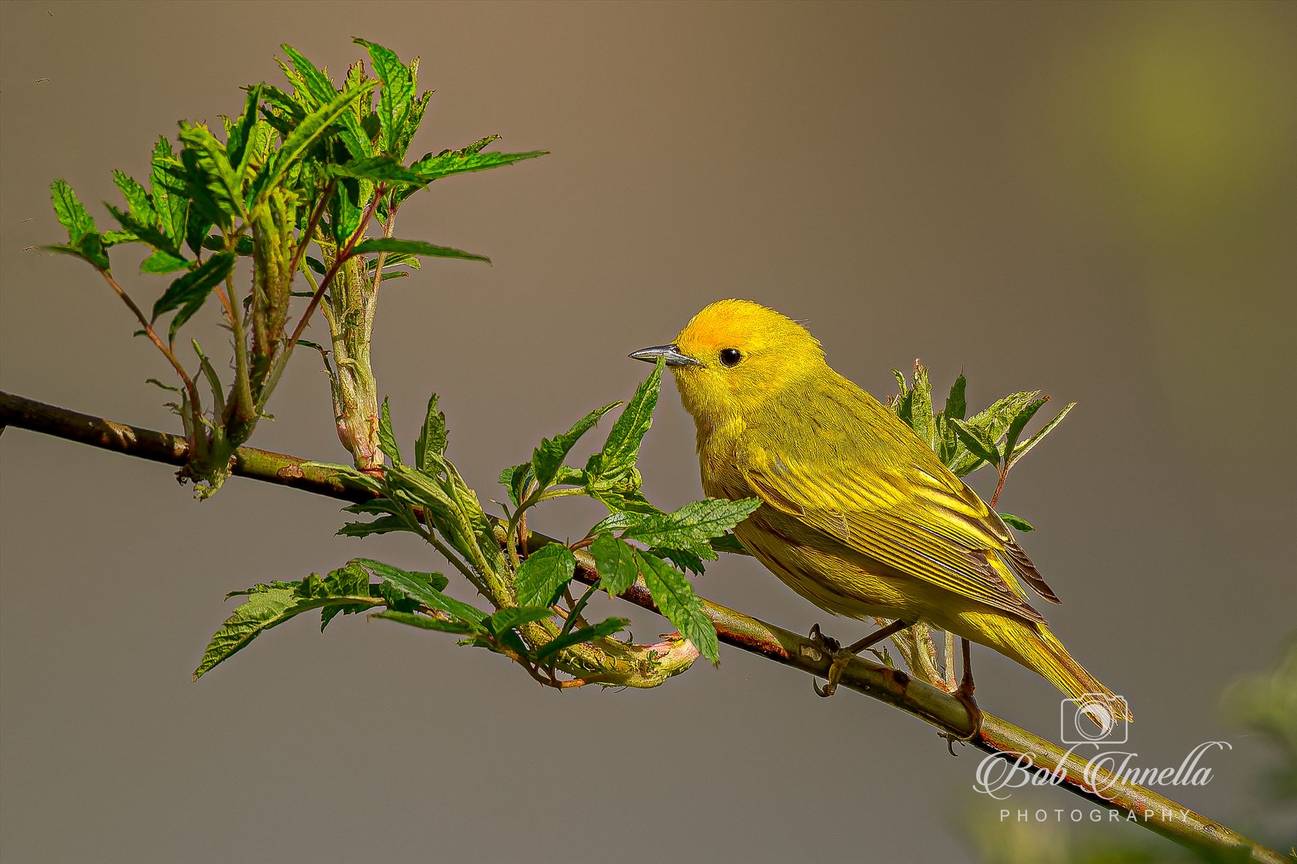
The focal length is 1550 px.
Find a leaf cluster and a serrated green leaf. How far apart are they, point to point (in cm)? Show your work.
Leaf cluster: pixel (273, 222), depth ~ 27.9 cm
Serrated green leaf: pixel (283, 608), depth ~ 30.0 cm
Difference in the image plane ~ 7.2 cm
Depth difference = 30.0 - 27.9 = 2.1 cm
Total distance = sqrt(difference in the image plane**2 + depth difference**2) = sqrt(7.2**2 + 2.1**2) = 7.5 cm
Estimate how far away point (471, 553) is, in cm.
30.1
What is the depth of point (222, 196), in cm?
27.3
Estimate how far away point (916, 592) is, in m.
0.449
